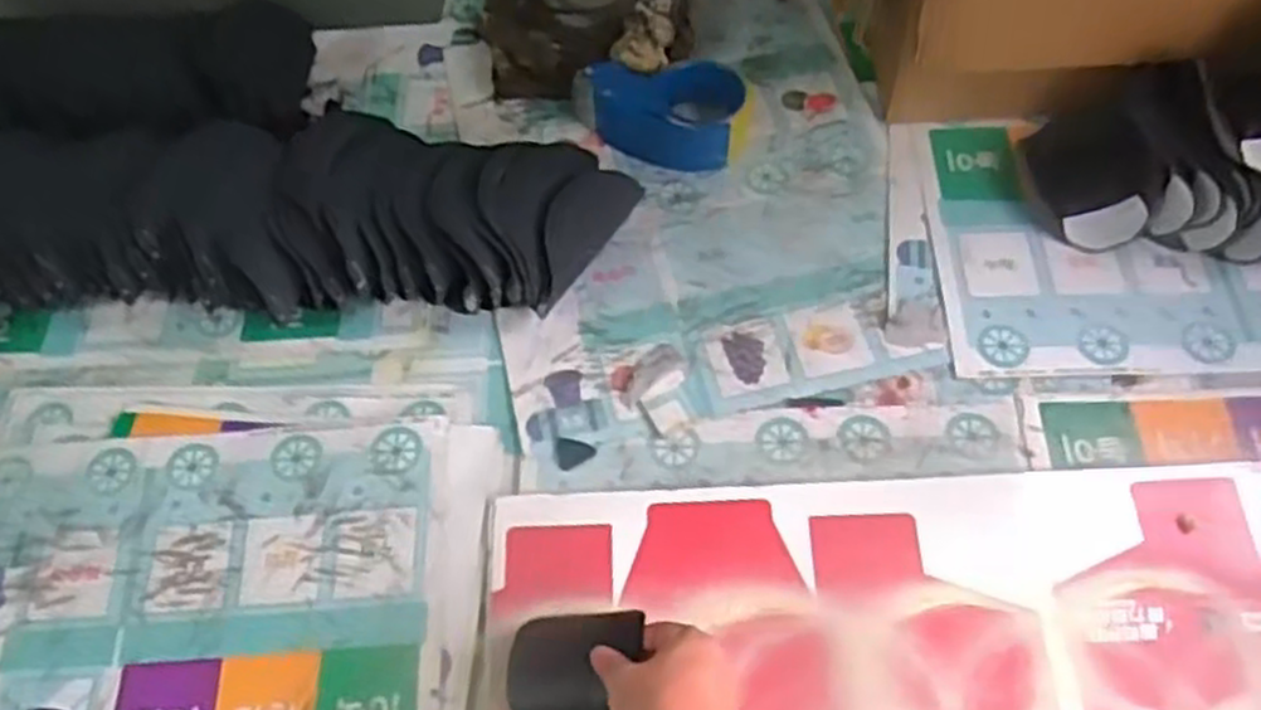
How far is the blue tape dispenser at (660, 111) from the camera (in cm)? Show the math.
Opposite edges: (573, 100), (746, 100)
True span ≈ 16.1 cm
Span in pixels = 746 − 573 = 173 px
Focal length ≈ 990 px
Distance = focal length × true span ÷ span in pixels = 990 × 16.1 ÷ 173 = 92.1 cm
